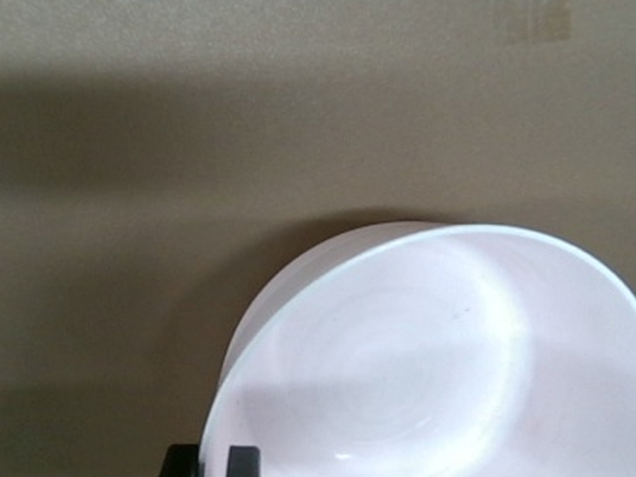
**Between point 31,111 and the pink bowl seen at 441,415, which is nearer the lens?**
Point 31,111.

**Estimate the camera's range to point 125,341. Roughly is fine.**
Approximately 18 centimeters.

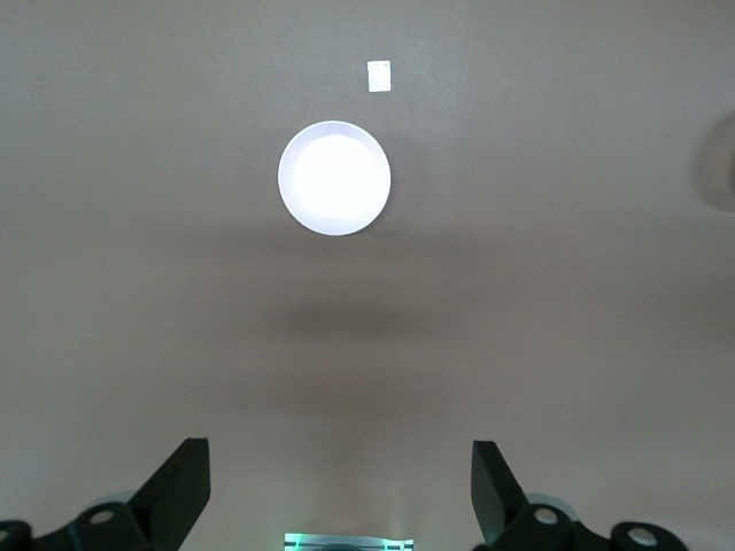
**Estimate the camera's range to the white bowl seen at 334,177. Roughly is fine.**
Approximately 51 centimeters.

